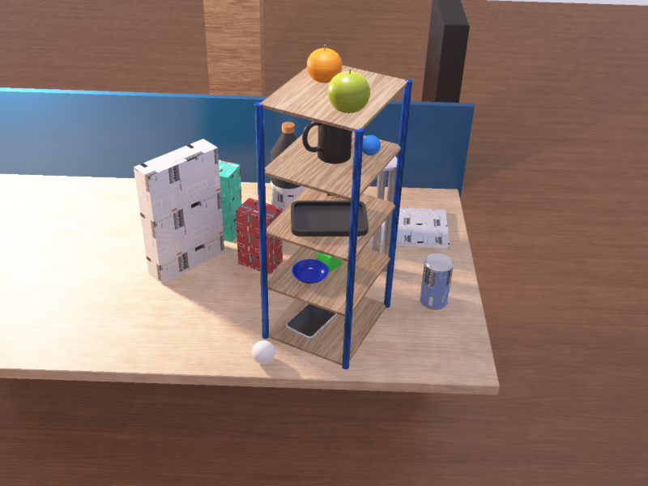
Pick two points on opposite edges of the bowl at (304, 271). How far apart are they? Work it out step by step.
Actual size ≈ 7.8 cm
Opposite edges: (292, 271), (328, 271)
Size in pixels = 328 − 292 = 36 px
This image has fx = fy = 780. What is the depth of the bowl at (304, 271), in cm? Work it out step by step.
Distance = focal length × actual size ÷ size in pixels = 780 × 7.8 ÷ 36 = 169.0 cm
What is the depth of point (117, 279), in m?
1.89
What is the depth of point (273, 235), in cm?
156.1
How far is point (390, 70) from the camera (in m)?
4.82
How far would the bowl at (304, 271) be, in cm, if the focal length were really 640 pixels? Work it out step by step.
Distance = focal length × actual size ÷ size in pixels = 640 × 7.8 ÷ 36 = 138.7 cm
